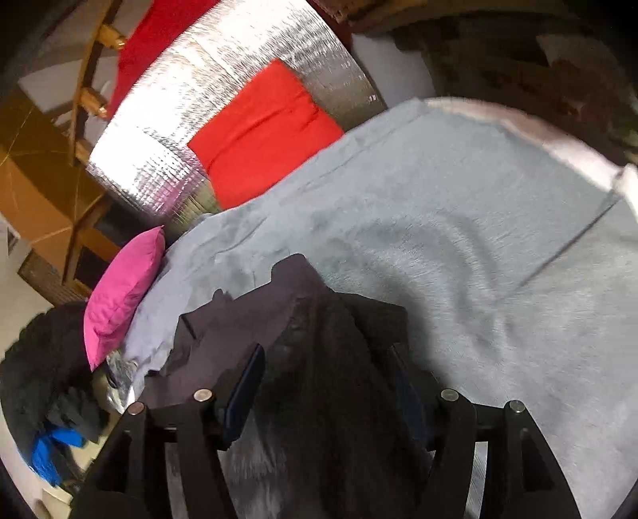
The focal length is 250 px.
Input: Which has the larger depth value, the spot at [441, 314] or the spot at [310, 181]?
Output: The spot at [310, 181].
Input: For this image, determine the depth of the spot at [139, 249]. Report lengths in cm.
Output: About 48.7 centimetres.
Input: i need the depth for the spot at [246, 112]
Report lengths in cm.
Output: About 52.9 centimetres.
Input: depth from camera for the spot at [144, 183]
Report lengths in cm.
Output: About 68.2 centimetres.
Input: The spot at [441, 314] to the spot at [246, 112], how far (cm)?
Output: About 67.4 centimetres.
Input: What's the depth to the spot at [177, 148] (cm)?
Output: About 63.3 centimetres.
